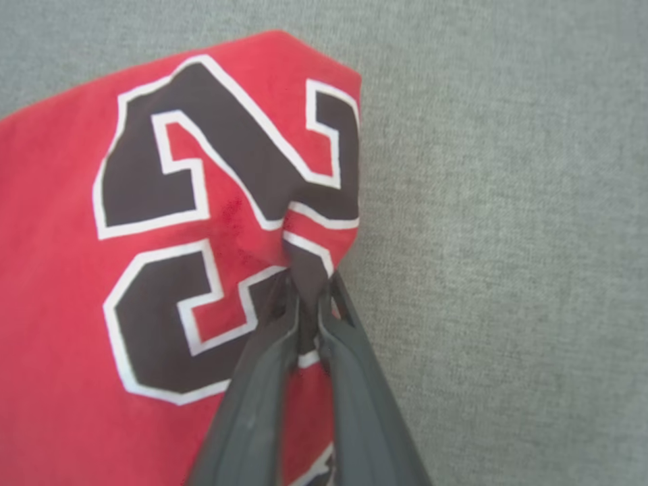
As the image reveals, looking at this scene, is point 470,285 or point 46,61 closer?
point 470,285

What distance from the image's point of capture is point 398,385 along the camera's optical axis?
0.104 meters

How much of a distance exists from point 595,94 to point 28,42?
22.7 centimetres

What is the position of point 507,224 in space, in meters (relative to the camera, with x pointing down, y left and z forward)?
(-0.006, -0.060, 0.110)

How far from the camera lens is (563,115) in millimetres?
115

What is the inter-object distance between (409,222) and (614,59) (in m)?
0.094

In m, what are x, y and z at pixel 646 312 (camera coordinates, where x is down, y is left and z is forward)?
(0.022, -0.102, 0.101)

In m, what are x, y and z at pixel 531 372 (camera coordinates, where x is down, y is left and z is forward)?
(0.041, -0.065, 0.101)

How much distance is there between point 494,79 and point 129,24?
0.474 feet

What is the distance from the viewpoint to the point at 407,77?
0.123 meters

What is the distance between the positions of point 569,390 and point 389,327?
0.193 feet

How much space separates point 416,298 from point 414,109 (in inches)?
2.59

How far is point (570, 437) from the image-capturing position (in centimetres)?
9.8

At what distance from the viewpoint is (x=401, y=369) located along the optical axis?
0.105 metres

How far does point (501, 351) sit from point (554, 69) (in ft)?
0.325

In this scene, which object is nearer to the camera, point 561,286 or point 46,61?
point 561,286

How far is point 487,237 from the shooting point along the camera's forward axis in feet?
0.360

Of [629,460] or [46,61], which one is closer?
[629,460]

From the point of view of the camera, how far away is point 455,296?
4.22 inches

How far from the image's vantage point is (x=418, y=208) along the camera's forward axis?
0.372 ft

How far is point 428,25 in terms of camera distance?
0.127 m
